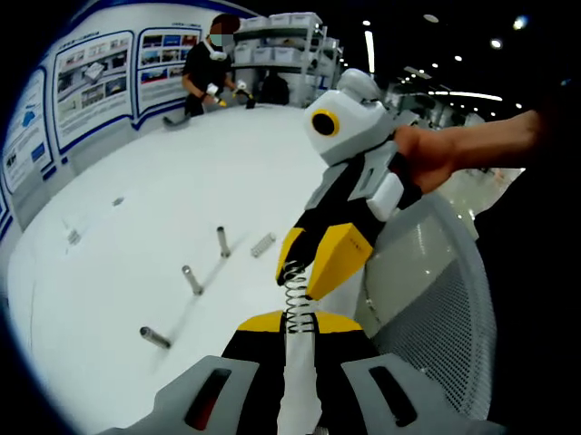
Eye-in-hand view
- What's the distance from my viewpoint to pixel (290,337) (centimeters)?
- 21.3 centimeters.
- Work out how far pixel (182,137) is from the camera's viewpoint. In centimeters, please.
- 72.4 centimeters.
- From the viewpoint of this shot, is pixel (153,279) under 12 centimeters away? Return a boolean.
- False
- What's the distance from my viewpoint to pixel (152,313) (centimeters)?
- 19.7 centimeters.
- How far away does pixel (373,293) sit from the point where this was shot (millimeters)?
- 295 millimeters.
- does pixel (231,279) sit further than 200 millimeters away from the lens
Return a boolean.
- True
